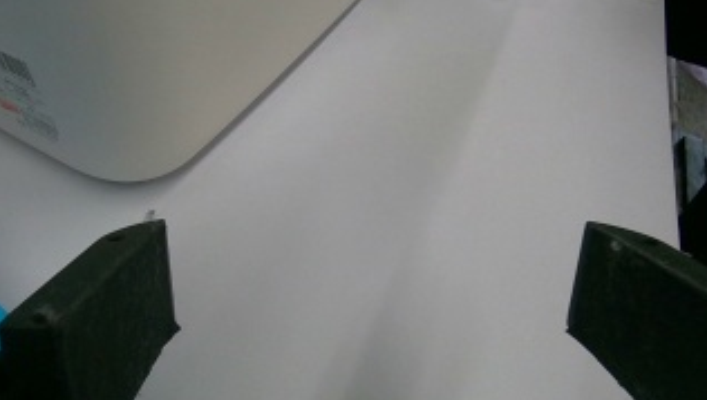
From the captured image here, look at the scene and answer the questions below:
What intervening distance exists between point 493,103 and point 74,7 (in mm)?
213

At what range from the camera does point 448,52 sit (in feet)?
0.959

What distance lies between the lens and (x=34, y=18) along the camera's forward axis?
121mm

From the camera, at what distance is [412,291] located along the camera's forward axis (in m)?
0.191

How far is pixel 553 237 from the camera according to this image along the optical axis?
22.2 cm

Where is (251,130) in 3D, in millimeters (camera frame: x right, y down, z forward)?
(-48, -32, 224)

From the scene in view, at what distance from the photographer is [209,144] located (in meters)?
0.214

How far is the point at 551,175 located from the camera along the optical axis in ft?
0.810

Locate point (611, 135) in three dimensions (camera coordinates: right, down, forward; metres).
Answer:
(0.142, -0.036, 0.275)

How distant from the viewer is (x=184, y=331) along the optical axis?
0.163 meters

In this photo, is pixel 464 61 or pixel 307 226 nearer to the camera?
pixel 307 226

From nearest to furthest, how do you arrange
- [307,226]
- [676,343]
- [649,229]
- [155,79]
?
[676,343], [155,79], [307,226], [649,229]

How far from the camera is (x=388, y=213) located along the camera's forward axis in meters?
0.211

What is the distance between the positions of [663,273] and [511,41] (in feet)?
0.874

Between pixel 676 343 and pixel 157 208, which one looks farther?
pixel 157 208

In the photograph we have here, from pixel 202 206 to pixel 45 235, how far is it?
57 millimetres

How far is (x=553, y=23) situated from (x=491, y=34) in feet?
0.182

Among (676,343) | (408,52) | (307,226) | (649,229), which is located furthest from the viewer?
(408,52)

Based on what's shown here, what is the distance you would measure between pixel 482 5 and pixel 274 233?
232 millimetres

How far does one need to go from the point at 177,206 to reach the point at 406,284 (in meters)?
0.096

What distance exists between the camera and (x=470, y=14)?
323mm

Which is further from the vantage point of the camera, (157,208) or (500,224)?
(500,224)

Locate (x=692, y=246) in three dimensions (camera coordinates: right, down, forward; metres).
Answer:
(0.350, 0.049, 0.516)
